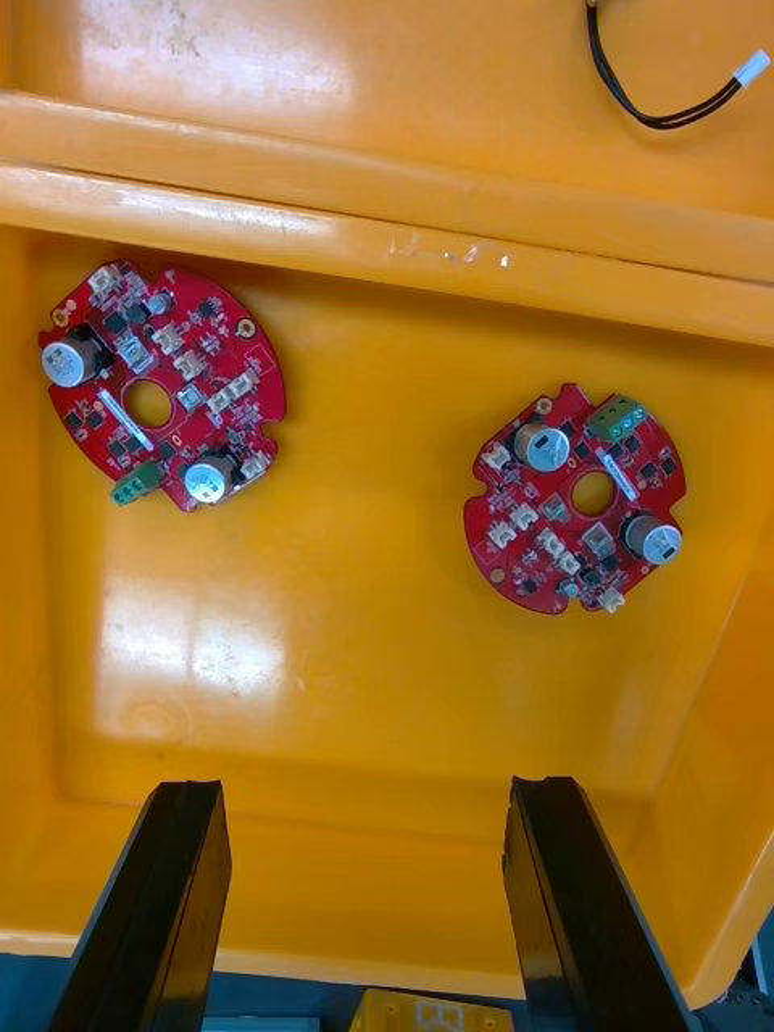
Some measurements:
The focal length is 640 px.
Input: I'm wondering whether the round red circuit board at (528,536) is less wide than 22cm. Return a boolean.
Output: true
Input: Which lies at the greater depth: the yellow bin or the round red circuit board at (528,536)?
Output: the round red circuit board
